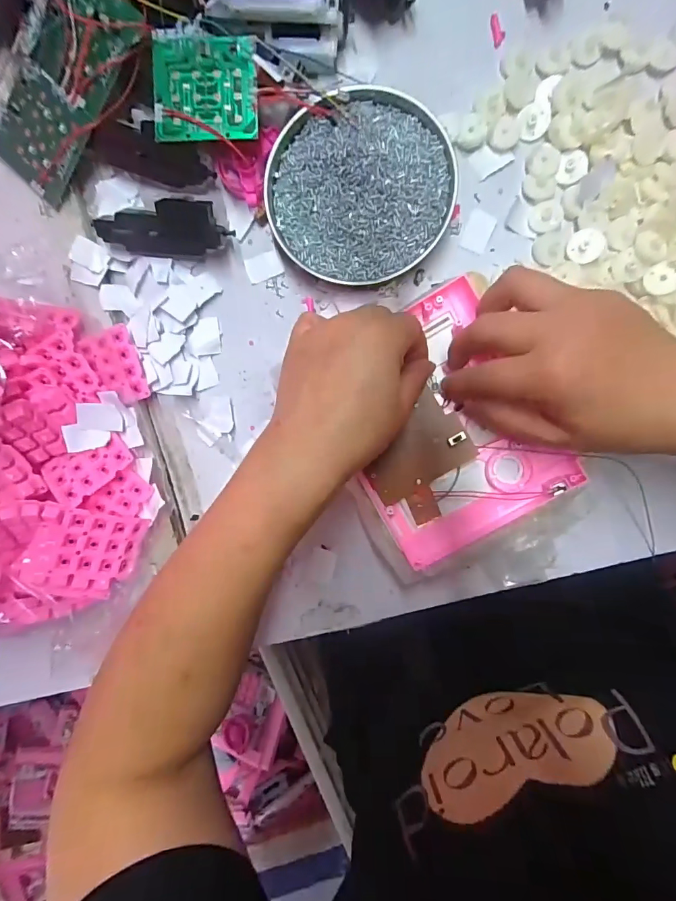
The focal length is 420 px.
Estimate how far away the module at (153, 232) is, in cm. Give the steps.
Edge pixels: (95, 233), (231, 233)
Actual size ≈ 10.6 cm
Apparent size = 231 - 95 = 136 px
Distance from the camera = focal length * actual size / apparent size = 420 * 10.6 / 136 = 32.7 cm
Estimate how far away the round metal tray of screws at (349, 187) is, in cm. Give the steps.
Edge pixels: (360, 85), (360, 288)
Actual size ≈ 15.1 cm
Apparent size = 288 - 85 = 203 px
Distance from the camera = focal length * actual size / apparent size = 420 * 15.1 / 203 = 31.2 cm
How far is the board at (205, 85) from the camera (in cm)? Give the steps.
Edge pixels: (199, 29), (199, 142)
Actual size ≈ 8.0 cm
Apparent size = 142 - 29 = 113 px
Distance from the camera = focal length * actual size / apparent size = 420 * 8.0 / 113 = 29.7 cm
